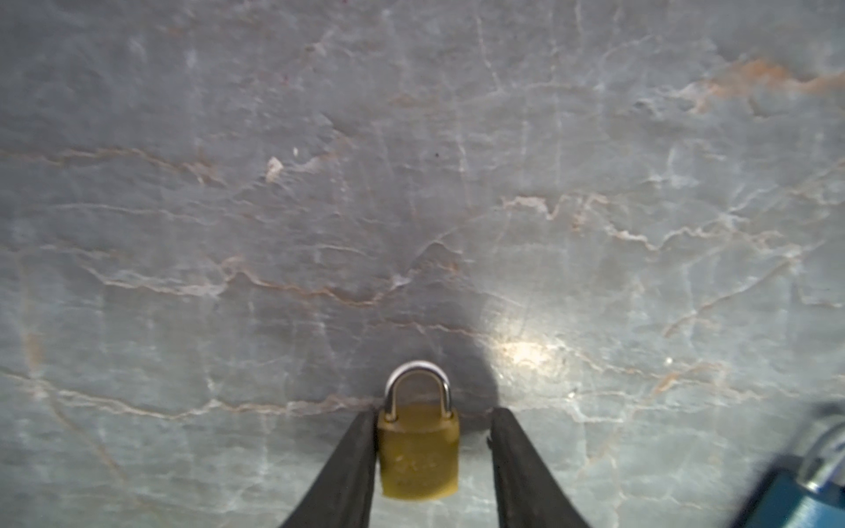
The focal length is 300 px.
measured distance the grey marbled tabletop near (412,184) to the brass padlock near (419,451) (cm)	7.3
gripper opening for the brass padlock near (419,451) (cm)	2.4
